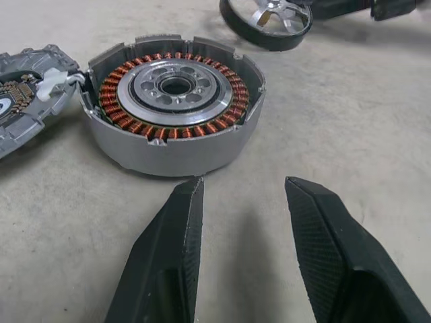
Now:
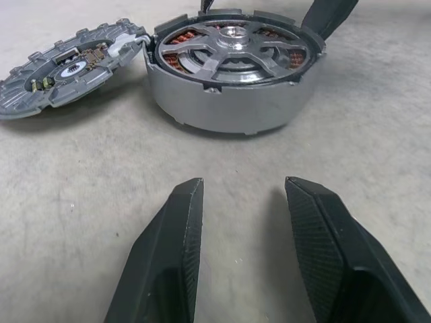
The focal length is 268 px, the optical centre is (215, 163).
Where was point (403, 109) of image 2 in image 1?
[337, 133]
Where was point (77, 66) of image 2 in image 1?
[1, 105]
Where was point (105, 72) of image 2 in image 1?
[35, 124]
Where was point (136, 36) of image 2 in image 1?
[68, 73]
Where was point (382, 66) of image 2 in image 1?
[318, 87]
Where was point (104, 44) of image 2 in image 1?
[30, 75]
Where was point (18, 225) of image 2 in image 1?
out of view
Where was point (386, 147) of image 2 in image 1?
[324, 176]
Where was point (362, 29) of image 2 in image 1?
[299, 45]
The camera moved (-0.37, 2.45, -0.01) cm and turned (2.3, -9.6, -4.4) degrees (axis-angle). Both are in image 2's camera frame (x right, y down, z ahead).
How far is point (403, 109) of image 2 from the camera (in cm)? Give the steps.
Same point in image 1: (337, 133)
Lens distortion: small
Without the rotation = (337, 133) rotated by (-2.3, 9.6, 4.4) degrees = (398, 154)
Disparity in y = 154 - 109 = 45 px
Pixels from centre = 154 - 163 = -9 px
Depth = (focal length * move down - pixels from centre * move ahead) / disparity = (268 * 2.45 - (-9) * (-0.01)) / 45 = (656.6 - 0.09) / 45 = 656.51 / 45 = 14.6 cm
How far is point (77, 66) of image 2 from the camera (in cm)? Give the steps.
Same point in image 1: (1, 105)
Lens distortion: small
Without the rotation = (1, 105) rotated by (-2.3, 9.6, 4.4) degrees = (72, 109)
Disparity in y = 109 - 66 = 43 px
Pixels from centre = 109 - 163 = -54 px
Depth = (focal length * move down - pixels from centre * move ahead) / disparity = (268 * 2.45 - (-54) * (-0.01)) / 43 = (656.6 - 0.54) / 43 = 656.06 / 43 = 15.3 cm
